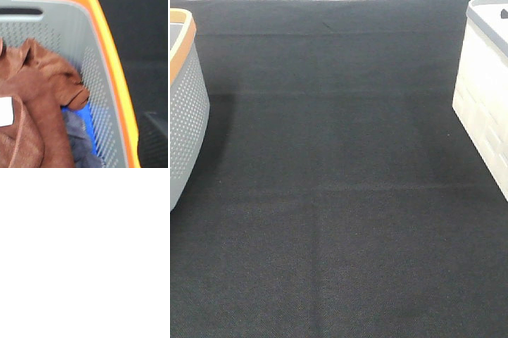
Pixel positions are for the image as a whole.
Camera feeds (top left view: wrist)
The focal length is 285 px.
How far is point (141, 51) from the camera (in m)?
0.58
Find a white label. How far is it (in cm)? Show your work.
Pixel: (2, 111)
Opposite edges: (0, 97), (3, 126)
Apparent size = sqrt((3 - 0)**2 + (126 - 97)**2) = 29 px
Real size ~ 3.6 cm
Distance from the camera = focal length * real size / apparent size = 285 * 3.6 / 29 = 35.4 cm
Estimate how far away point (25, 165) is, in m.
0.33
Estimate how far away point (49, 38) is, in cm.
47.8
